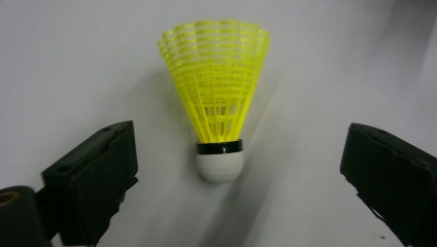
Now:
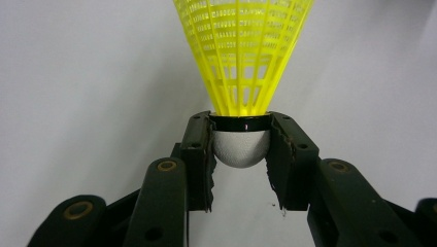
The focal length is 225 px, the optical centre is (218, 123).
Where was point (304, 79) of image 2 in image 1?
[304, 109]
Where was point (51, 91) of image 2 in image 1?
[4, 102]
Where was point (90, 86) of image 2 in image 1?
[55, 100]
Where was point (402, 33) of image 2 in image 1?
[402, 69]
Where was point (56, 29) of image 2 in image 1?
[27, 35]
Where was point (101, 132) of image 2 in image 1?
[60, 155]
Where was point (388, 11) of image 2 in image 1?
[386, 47]
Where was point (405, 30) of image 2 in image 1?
[405, 66]
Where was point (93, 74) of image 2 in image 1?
[62, 87]
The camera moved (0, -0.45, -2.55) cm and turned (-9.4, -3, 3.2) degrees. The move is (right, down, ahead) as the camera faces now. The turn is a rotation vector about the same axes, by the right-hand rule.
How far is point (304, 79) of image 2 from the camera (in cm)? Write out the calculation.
Match in image 1: (304, 109)
Lens distortion: small
Without the rotation = (304, 109) rotated by (9.4, 3, -3.2) degrees = (318, 65)
Shift in x = 318 - 304 = 14 px
Pixels from centre = 318 - 218 = 100 px
Depth = (focal length * move right - pixels from centre * move ahead) / shift = (225 * 0 - 100 * (-2.55)) / 14 = (0 - (-255)) / 14 = 255 / 14 = 18.2 cm
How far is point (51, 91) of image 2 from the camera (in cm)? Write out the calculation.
Match in image 1: (4, 102)
Lens distortion: small
Without the rotation = (4, 102) rotated by (9.4, 3, -3.2) degrees = (19, 77)
Shift in x = 19 - 51 = -32 px
Pixels from centre = 19 - 218 = -199 px
Depth = (focal length * move right - pixels from centre * move ahead) / shift = (225 * 0 - (-199) * (-2.55)) / (-32) = (0 - 507.45) / (-32) = -507.45 / (-32) = 15.9 cm
